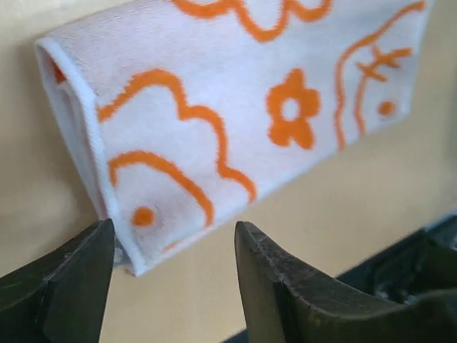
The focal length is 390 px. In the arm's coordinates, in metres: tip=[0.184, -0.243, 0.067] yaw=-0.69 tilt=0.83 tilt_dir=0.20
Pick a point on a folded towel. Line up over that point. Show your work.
Folded towel: at (266, 92)
Spot straight below the gripper: (131, 205)
Offset right in the image ~ 0.088 m
Offset up in the image ~ 0.047 m
Image right, in the arm's axes = (cos(yaw), sin(yaw)) = (cos(-0.69), sin(-0.69)) = (0.771, -0.637)
Image up, in the arm's axes = (-sin(yaw), cos(yaw)) = (0.637, 0.771)
Move = offset right * image right + offset up * image up = 0.088 * (0.771, -0.637) + 0.047 * (0.637, 0.771) = (0.098, -0.020) m
New position = tip + move = (0.184, -0.243) + (0.098, -0.020) = (0.282, -0.263) m
Length of the move = sqrt(0.098**2 + (-0.020)**2) = 0.100 m
Lined up before the move (within 0.02 m)? 0.100 >= 0.02, so no
